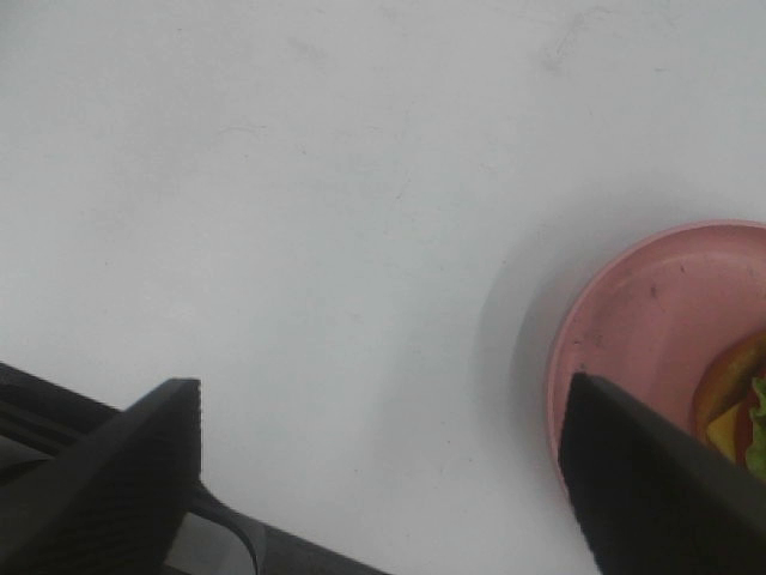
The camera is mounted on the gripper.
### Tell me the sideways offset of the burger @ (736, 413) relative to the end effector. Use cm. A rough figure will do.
17 to the right

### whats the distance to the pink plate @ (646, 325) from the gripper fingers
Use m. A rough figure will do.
0.26

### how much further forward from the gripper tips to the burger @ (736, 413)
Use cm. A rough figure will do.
14

